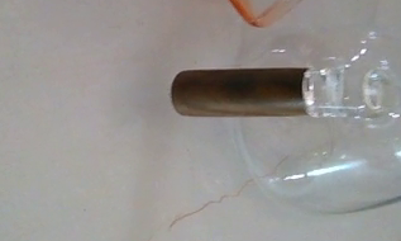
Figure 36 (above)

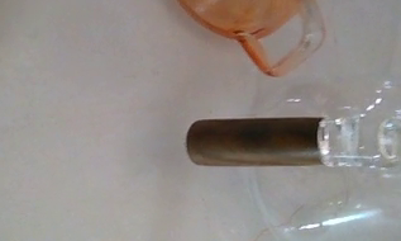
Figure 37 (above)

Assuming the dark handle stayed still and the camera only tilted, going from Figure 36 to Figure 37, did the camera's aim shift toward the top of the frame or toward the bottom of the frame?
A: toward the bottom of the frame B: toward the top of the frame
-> B
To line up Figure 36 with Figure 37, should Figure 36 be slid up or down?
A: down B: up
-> A
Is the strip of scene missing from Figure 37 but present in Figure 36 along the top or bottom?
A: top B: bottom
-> B
